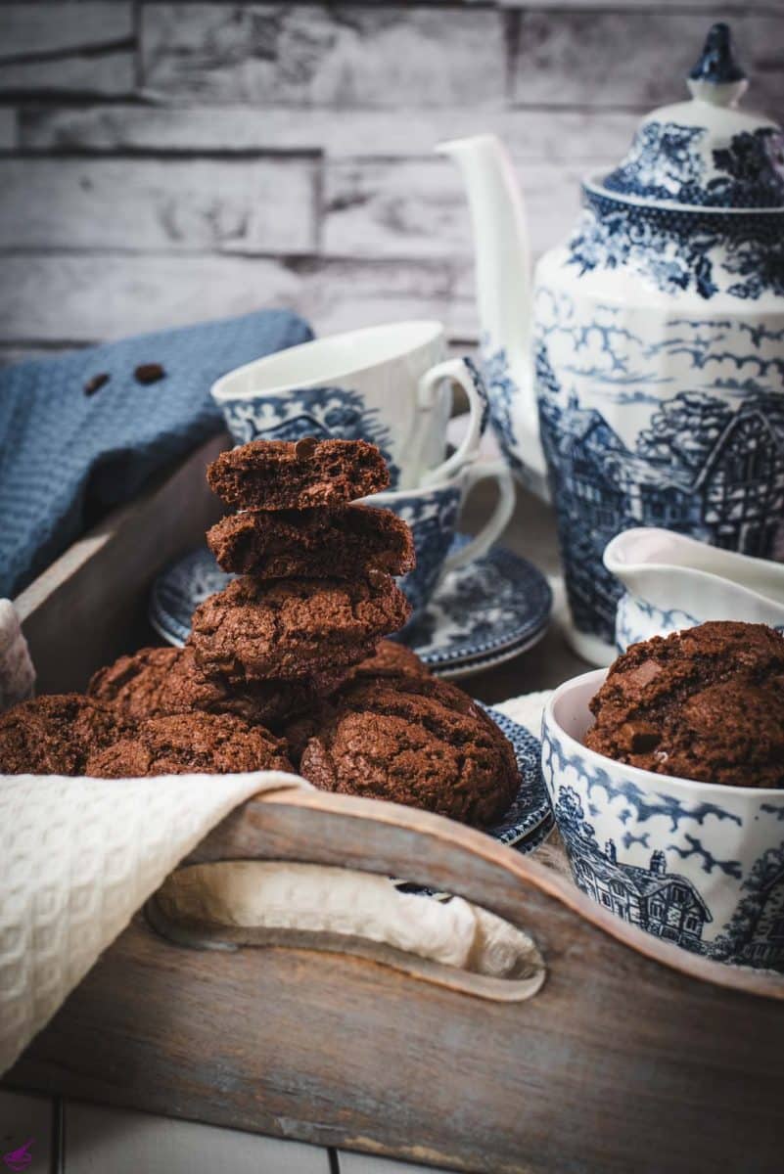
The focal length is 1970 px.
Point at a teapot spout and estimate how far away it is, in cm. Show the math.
Location: (502, 297)
Edge pixels: (482, 135), (534, 491)
Size in pixels = √((534 − 482)² + (491 − 135)²) = 360 px
Physical size ≈ 13.8 cm
Distance from the camera = focal length × physical size ÷ size in pixels = 1970 × 13.8 ÷ 360 = 75.5 cm
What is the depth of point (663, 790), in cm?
51.1
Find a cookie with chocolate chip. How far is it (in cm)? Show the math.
Location: (411, 747)
Edge pixels: (287, 732), (517, 774)
Size in pixels = √((517 − 287)² + (774 − 732)²) = 234 px
Physical size ≈ 6.5 cm
Distance from the camera = focal length × physical size ÷ size in pixels = 1970 × 6.5 ÷ 234 = 54.7 cm
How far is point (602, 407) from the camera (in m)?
0.671
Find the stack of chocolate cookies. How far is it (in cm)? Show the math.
Location: (299, 570)
Edge pixels: (269, 718), (325, 441)
Size in pixels = √((325 − 269)² + (718 − 441)²) = 283 px
Physical size ≈ 8.0 cm
Distance from the camera = focal length × physical size ÷ size in pixels = 1970 × 8.0 ÷ 283 = 55.7 cm
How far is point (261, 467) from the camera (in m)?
0.553
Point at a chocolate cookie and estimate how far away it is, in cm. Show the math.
Location: (201, 692)
Edge pixels: (90, 682), (342, 682)
Size in pixels = 342 − 90 = 252 px
Physical size ≈ 7.2 cm
Distance from the camera = focal length × physical size ÷ size in pixels = 1970 × 7.2 ÷ 252 = 56.3 cm
